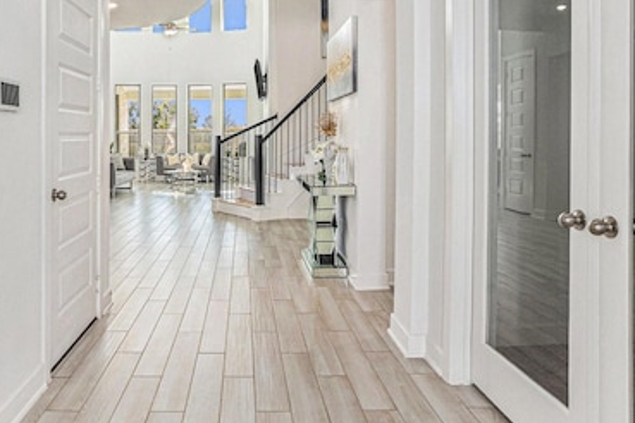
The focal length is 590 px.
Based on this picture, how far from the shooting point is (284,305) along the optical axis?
4140 mm

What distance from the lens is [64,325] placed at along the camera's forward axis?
298cm

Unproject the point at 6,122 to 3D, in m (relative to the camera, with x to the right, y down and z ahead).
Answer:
(-1.19, -0.34, 2.14)

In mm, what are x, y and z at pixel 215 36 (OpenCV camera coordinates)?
(-2688, -4613, 15179)

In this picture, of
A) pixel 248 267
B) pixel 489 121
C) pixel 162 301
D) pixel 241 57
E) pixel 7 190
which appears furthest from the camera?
pixel 241 57

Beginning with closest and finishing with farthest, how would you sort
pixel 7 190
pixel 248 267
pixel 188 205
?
pixel 7 190 < pixel 248 267 < pixel 188 205

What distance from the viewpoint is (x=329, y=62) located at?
5.68 m

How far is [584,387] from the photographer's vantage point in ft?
6.54

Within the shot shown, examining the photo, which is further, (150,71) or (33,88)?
(150,71)

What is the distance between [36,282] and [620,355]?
86.0 inches

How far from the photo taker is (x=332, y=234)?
5092 mm

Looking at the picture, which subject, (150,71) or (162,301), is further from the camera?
(150,71)

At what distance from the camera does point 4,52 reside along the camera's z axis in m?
2.10

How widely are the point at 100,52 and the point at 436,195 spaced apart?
2.23 m

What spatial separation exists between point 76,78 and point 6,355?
155 cm

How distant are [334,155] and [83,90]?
231cm

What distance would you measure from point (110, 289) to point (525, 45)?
3.35 meters

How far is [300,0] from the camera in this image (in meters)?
9.16

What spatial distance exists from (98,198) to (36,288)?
1.18 meters

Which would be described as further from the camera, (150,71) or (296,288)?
(150,71)

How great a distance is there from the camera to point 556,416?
7.12 ft

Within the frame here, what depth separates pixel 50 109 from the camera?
264 centimetres

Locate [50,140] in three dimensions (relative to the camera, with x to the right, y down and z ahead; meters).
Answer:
(-1.25, -0.33, 2.64)
